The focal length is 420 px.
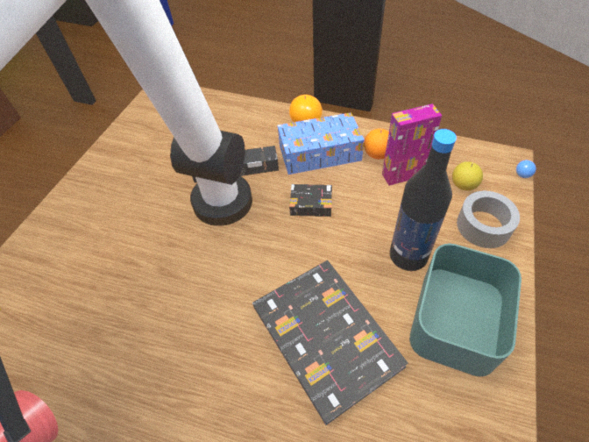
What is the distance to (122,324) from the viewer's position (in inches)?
29.76

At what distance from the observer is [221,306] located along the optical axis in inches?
30.17

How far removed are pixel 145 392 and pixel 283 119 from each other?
2.238ft

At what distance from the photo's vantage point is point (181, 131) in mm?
672

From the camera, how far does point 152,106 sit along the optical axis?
1.12 metres

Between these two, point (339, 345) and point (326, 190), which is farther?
point (326, 190)

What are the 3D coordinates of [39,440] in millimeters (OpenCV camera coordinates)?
(-275, 237, 477)

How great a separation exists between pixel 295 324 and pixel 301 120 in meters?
0.50

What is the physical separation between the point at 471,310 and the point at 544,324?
105.1 centimetres

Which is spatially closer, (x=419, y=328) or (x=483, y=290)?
(x=419, y=328)

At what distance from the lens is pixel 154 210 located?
0.91 metres

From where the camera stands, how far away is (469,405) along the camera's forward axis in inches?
25.20

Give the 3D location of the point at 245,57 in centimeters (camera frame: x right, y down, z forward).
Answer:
(-30.4, -102.9, 269.1)

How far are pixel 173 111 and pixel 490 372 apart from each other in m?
0.63

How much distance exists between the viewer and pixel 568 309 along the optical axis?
1570 millimetres

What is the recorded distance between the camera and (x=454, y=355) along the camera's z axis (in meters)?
0.64

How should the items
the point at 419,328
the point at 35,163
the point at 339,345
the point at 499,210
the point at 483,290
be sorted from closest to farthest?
1. the point at 419,328
2. the point at 339,345
3. the point at 483,290
4. the point at 499,210
5. the point at 35,163
